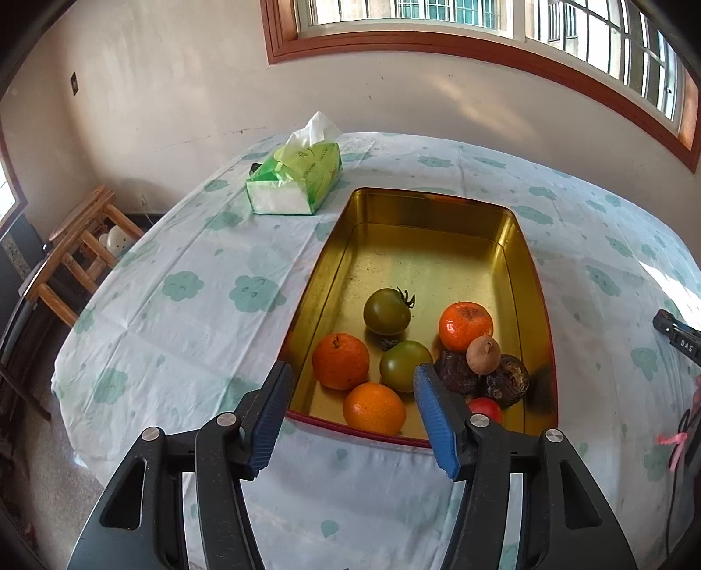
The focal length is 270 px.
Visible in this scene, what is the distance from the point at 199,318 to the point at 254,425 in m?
0.21

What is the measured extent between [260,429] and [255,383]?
0.434 feet

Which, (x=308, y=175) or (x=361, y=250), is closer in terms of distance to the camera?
(x=361, y=250)

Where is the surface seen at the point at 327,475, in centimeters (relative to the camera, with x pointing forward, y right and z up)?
(15.0, -1.6, -11.9)

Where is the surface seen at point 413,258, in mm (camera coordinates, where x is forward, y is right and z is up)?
(269, 64, 39)

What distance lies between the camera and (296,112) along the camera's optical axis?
737 millimetres

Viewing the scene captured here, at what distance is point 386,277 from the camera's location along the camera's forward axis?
10.05 inches

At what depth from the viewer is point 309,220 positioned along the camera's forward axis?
32.6 centimetres

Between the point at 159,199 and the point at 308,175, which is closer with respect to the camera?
the point at 308,175

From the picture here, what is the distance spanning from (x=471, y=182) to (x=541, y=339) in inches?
12.28

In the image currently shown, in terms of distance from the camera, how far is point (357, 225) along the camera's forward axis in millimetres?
302

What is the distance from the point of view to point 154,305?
256 millimetres

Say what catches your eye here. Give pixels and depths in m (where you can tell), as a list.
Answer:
- green tissue pack (295, 184): 0.304 m
- small brown fruit (483, 355): 0.155 m
- wooden stool (74, 259)
- red fruit (485, 409)
- gold tin (438, 210): 0.273 m

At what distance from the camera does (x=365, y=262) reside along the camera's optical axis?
269mm

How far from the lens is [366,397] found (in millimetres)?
155

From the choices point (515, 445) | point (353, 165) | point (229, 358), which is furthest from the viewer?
point (353, 165)

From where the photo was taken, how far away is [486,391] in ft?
0.53

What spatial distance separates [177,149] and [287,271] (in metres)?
1.27
